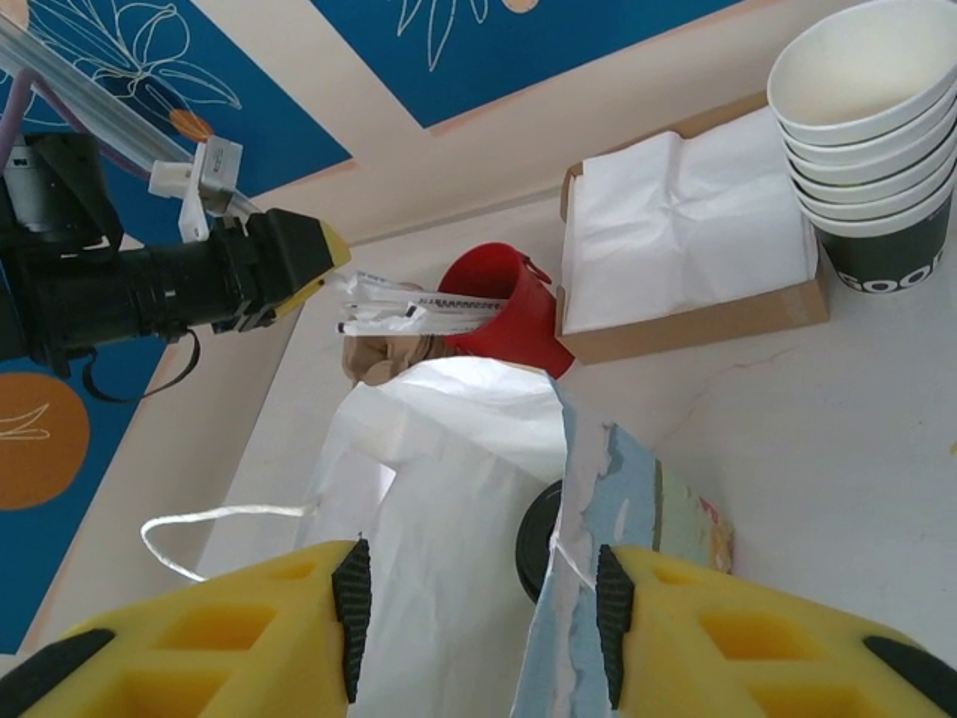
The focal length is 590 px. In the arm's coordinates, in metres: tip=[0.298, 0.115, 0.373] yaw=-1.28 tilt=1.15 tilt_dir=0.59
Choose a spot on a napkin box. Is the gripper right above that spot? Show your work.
Napkin box: at (799, 305)
Spot straight below the gripper: (825, 702)
Gap right in the picture ≈ 0.060 m (as if seen from straight overhead; perspective puts the point's pixel left of the landing spot)
Gap up in the picture ≈ 0.248 m
Picture right, in the arm's axes = (cos(yaw), sin(yaw)) = (cos(-1.28), sin(-1.28)) = (0.287, -0.958)
Picture up, in the arm's axes = (-sin(yaw), cos(yaw)) = (0.958, 0.287)
Move = gap right × picture right + gap up × picture up = 0.060 × (0.287, -0.958) + 0.248 × (0.958, 0.287) = (0.255, 0.014) m
Goal = tip + move = (0.298, 0.115) + (0.255, 0.014) = (0.553, 0.129) m
Distance to move = √(0.255² + 0.014²) = 0.255 m
Lined up (within 0.02 m)? 0.255 ≥ 0.02, so no
